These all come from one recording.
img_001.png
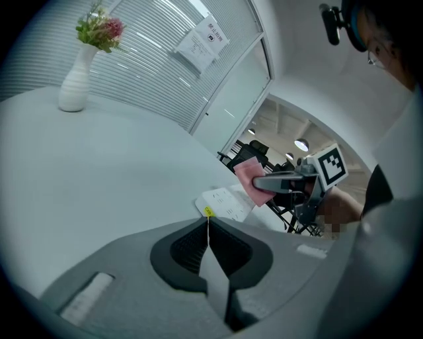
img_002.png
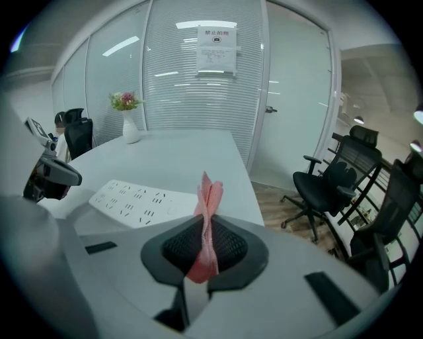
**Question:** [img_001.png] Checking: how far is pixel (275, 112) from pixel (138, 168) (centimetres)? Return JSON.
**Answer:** {"value_cm": 455.1}

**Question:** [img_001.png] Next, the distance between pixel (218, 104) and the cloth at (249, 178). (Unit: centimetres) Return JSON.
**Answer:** {"value_cm": 145.0}

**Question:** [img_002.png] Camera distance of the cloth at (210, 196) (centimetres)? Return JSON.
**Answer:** {"value_cm": 10.1}

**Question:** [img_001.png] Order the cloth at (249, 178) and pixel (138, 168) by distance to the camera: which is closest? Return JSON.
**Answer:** {"value": "pixel (138, 168)"}

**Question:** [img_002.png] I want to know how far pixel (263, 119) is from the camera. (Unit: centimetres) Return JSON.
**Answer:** {"value_cm": 85.2}

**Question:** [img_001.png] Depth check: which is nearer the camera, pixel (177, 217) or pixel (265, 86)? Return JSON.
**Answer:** {"value": "pixel (177, 217)"}

